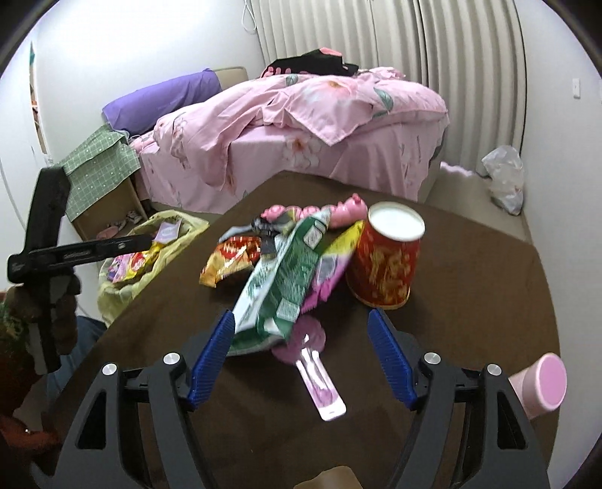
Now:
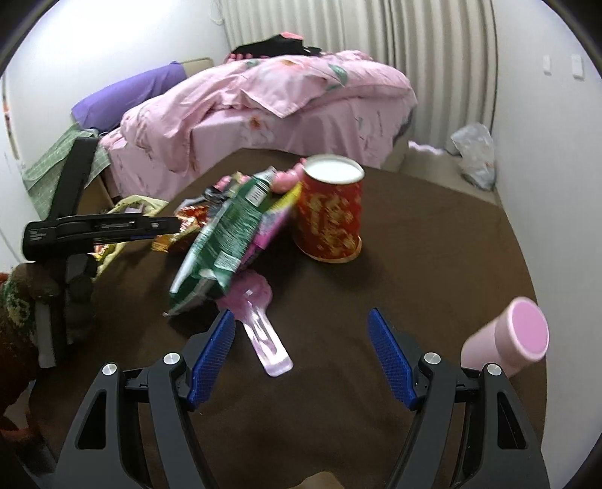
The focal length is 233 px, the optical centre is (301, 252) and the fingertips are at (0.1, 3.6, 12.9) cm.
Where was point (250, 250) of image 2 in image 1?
[309, 297]
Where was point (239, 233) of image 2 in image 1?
[298, 279]
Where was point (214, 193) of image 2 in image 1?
[263, 224]
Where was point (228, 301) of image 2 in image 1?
[288, 349]
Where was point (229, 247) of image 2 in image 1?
[289, 294]
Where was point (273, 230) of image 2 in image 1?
[334, 279]
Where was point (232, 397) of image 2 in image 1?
[286, 436]
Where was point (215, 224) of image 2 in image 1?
[274, 269]
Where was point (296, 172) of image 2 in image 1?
[347, 208]
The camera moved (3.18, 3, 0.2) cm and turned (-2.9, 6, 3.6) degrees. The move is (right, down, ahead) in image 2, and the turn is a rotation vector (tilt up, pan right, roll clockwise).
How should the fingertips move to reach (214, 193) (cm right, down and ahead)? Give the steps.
Match in image 1: (263, 224)
Lens distortion: too large to triangulate
Depth by eye ≈ 27.4 cm
Right of the camera ≈ -11.0 cm
Down from the camera ≈ -7.5 cm
Offset = (right, down, depth) - fingertips = (-11.0, -7.5, 27.4) - (0.1, 3.6, 12.9) = (-11.1, -11.1, 14.5) cm
If I closed now, would that point be between the fingertips? no
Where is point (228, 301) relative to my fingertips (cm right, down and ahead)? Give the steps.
Match in image 1: (288, 349)
Lens distortion: too large to triangulate
Depth by eye ≈ 19.6 cm
Right of the camera ≈ -6.5 cm
Down from the camera ≈ 4.3 cm
Offset = (right, down, depth) - fingertips = (-6.5, 4.3, 19.6) - (0.1, 3.6, 12.9) = (-6.6, 0.7, 6.7) cm
If I closed now, would that point be between the fingertips? no
